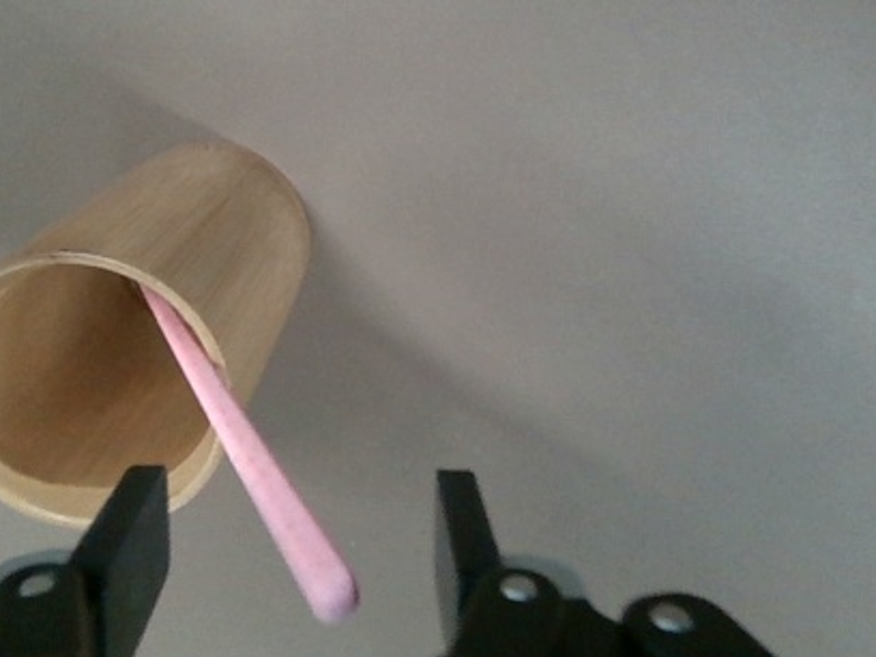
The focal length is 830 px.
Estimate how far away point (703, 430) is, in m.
0.330
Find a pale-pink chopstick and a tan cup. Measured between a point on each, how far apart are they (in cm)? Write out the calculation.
Pale-pink chopstick: pixel (323, 576), depth ~ 12.4 cm
Tan cup: pixel (61, 389), depth ~ 25.8 cm
Offset across the image ~ 8.8 cm
Depth offset = 25.8 - 12.4 = 13.4 cm
Distance = sqrt(offset across the image**2 + depth offset**2) = sqrt(8.8**2 + 13.4**2) = 16.0 cm
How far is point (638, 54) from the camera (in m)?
0.290
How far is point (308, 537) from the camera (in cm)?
13.2
